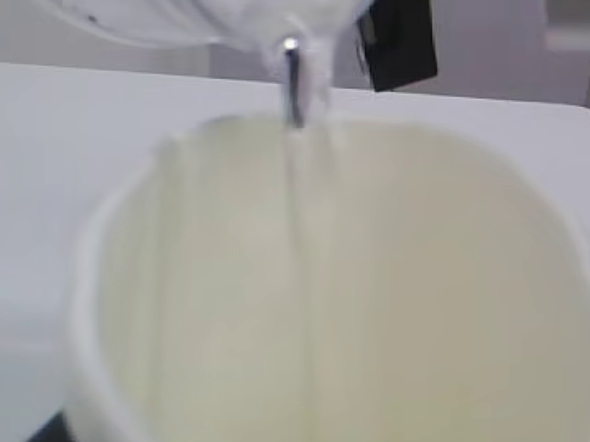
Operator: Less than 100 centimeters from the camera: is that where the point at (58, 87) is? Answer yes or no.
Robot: yes
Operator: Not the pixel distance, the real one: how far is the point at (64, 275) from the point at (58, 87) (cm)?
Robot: 23.3 centimeters
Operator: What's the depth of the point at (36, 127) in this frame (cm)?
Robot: 49.3 centimeters
